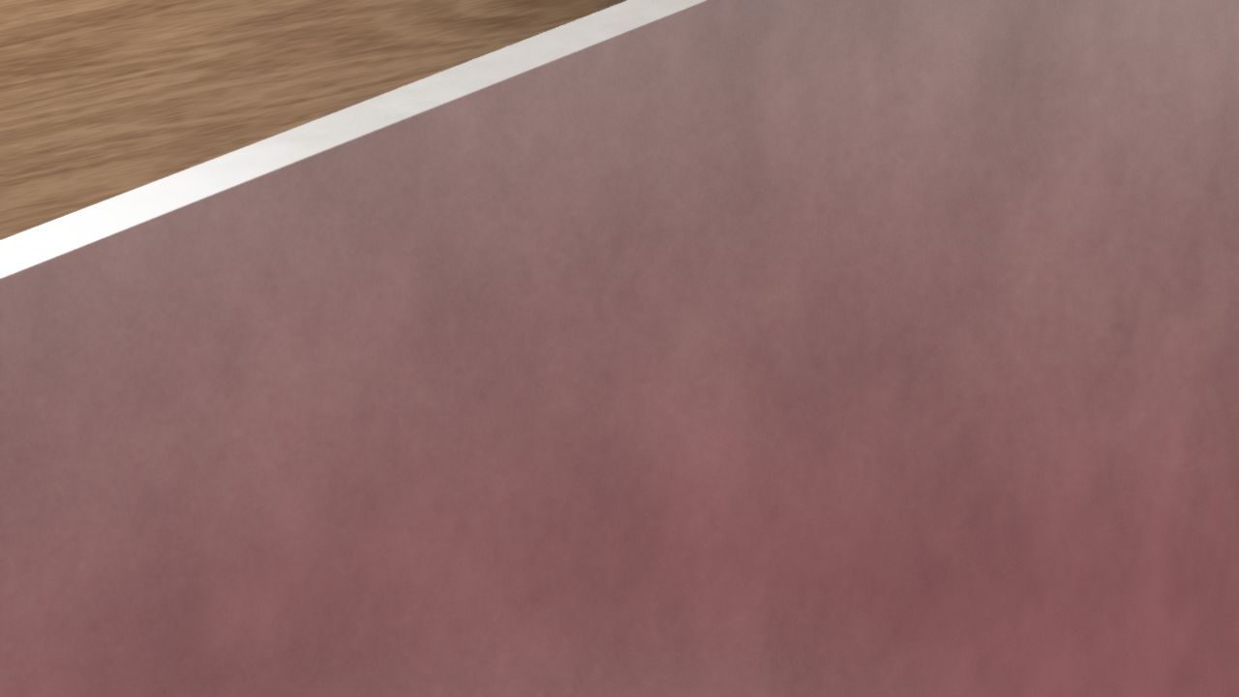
Who's closer to the camera, pixel (199, 138) or pixel (756, 92)? pixel (756, 92)
Estimate depth: pixel (572, 560). Report lengths in m. No need to be exact. approximately 1.2 meters
Estimate depth: pixel (739, 80). Report lengths in m. No need to be exact. approximately 1.2 meters
Say the depth of pixel (144, 121). Report lengths in m. No need to be exact. approximately 1.8 meters
Please report the distance between the lens and pixel (295, 32). Report lengths in m. No need to be exact. approximately 1.8 meters
How far is pixel (576, 1) from me, looking through this camera (m)? No need to be exact. approximately 1.9 meters
